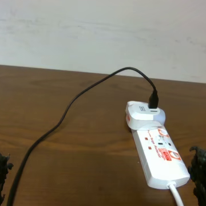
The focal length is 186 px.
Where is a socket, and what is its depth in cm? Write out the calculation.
Position in the image: (159, 154)
Edge pixels: (140, 162), (177, 151)
Apparent span = sqrt((177 - 140)^2 + (162 - 151)^2) = 39 px
Actual span ≈ 6.6 cm
Depth = focal length * actual span / apparent span = 186 * 6.6 / 39 = 31.5 cm
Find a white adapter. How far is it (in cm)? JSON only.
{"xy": [142, 111], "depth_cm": 34.8}
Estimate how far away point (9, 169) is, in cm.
27.7
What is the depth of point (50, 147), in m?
0.32
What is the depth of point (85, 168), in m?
0.29
